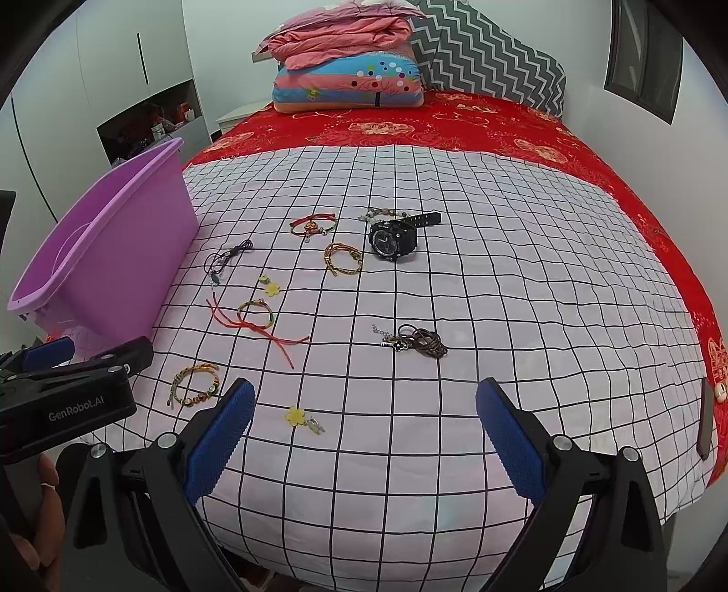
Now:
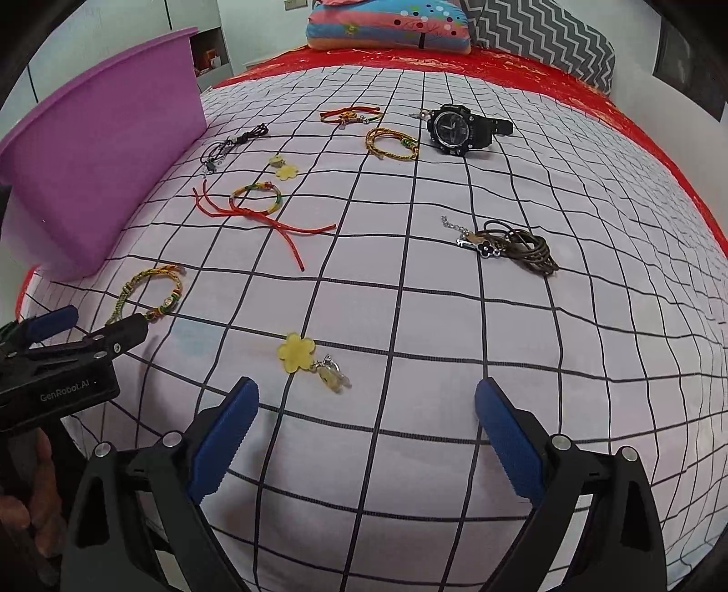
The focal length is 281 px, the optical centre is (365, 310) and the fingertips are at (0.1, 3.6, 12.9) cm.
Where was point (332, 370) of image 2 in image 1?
[314, 424]
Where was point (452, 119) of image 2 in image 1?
[385, 235]
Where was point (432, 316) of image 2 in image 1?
[364, 391]
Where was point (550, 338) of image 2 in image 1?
[434, 397]
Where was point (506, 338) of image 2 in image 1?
[406, 400]
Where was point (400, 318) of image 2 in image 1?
[347, 394]
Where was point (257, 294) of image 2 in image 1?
[268, 383]
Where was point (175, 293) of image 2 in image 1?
[215, 383]
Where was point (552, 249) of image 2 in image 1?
[447, 337]
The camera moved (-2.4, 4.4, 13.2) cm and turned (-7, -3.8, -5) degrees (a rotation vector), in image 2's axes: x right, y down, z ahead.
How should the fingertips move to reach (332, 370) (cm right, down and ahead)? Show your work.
Match in image 1: (314, 424)
Lens distortion: too large to triangulate
Depth by eye ≈ 13.3 cm
Right of the camera = (x - centre x) * depth / focal length = (332 - 365) * 13.3 / 281 = -1.6 cm
Down from the camera = (y - centre y) * depth / focal length = (370 - 310) * 13.3 / 281 = 2.8 cm
Offset = (right, down, depth) - fingertips = (-1.6, 2.8, 13.3) - (0.1, 3.6, 12.9) = (-1.7, -0.8, 0.4) cm
Would closing now pinch that exact spot? maybe
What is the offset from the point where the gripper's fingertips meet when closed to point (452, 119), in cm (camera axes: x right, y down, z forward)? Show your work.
Match in image 1: (385, 235)
Lens distortion: too large to triangulate
Depth by eye ≈ 21.5 cm
Right of the camera ≈ 8.4 cm
Down from the camera ≈ -18.4 cm
Offset = (right, down, depth) - fingertips = (8.4, -18.4, 21.5) - (0.1, 3.6, 12.9) = (8.3, -22.0, 8.6) cm
Would closing now pinch that exact spot? no
